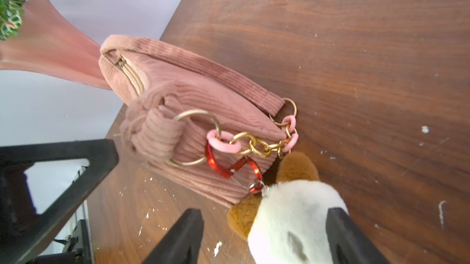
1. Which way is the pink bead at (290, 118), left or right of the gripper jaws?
Right, no doubt.
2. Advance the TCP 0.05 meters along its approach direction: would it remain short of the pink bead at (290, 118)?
yes
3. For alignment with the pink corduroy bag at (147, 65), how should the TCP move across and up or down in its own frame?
Move the gripper 0.107 meters left and 0.037 meters up.
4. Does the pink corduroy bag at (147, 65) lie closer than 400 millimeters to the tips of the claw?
yes
